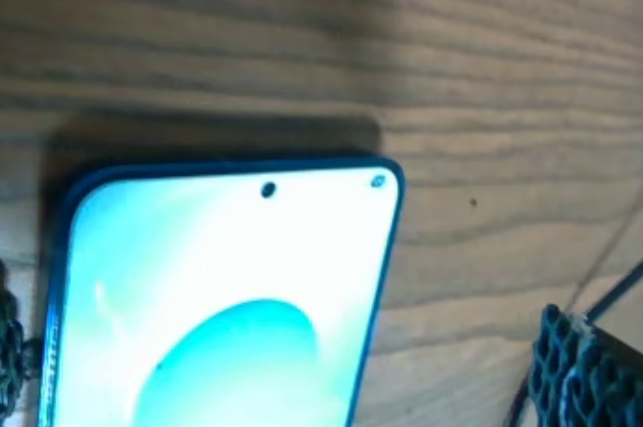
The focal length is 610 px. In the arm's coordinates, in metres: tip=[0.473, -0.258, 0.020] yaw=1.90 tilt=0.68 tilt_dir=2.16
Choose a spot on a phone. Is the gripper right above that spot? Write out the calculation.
Phone: at (220, 257)
Going straight down, the gripper lands at: (211, 296)
Offset right in the picture ≈ 0.002 m
Offset up in the picture ≈ 0.008 m
Picture right, in the arm's axes = (cos(yaw), sin(yaw)) = (cos(1.90), sin(1.90)) = (-0.323, 0.946)
Picture up, in the arm's axes = (-sin(yaw), cos(yaw)) = (-0.946, -0.323)
Move = offset right × picture right + offset up × picture up = 0.002 × (-0.323, 0.946) + 0.008 × (-0.946, -0.323) = (-0.008, -0.001) m
New position = tip + move = (0.473, -0.258) + (-0.008, -0.001) = (0.465, -0.259) m
Length of the move = √((-0.008)² + (-0.001)²) = 0.008 m
Lined up (within 0.02 m)? 0.008 < 0.02, so yes
